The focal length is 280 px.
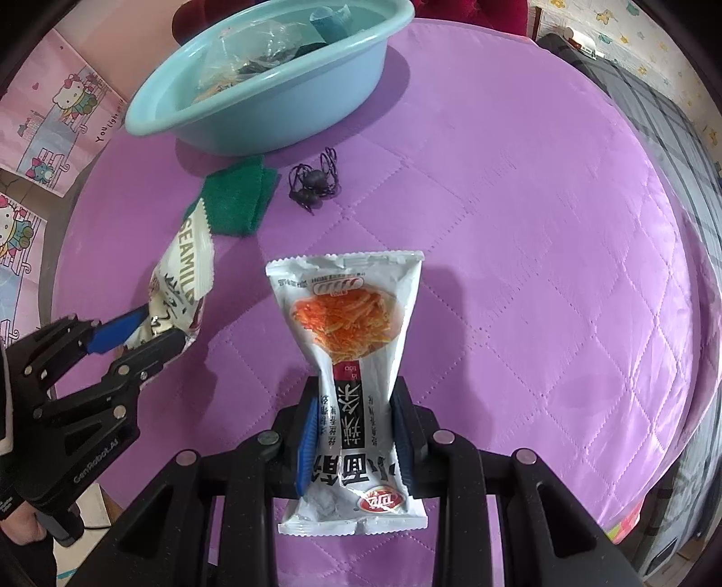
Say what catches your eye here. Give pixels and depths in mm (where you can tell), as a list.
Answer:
- grey plaid bed (648, 107)
- white noodle packet (356, 334): 103 mm
- basin (270, 90): 107 mm

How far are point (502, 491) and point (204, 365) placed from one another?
170 millimetres

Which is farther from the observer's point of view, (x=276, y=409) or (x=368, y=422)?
(x=276, y=409)

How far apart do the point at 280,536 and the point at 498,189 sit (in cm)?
25.3

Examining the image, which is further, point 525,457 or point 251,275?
point 251,275

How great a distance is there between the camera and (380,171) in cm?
15.6

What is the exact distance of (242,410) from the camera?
147mm

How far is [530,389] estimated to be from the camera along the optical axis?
0.393ft

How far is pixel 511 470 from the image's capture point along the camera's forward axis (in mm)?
64

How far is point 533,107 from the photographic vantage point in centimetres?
14.3

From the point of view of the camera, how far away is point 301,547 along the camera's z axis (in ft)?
0.410

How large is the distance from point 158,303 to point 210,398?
0.223ft

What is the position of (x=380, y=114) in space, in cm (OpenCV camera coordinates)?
(1.8, -14.4, 16.5)

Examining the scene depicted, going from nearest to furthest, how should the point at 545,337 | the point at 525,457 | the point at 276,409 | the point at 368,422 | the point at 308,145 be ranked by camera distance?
the point at 525,457 → the point at 368,422 → the point at 545,337 → the point at 276,409 → the point at 308,145

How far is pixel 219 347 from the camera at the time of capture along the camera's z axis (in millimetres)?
155

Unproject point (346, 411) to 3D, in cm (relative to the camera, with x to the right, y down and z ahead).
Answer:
(-0.4, 3.7, 10.1)

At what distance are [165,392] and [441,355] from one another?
0.597 feet

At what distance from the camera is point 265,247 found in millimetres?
161
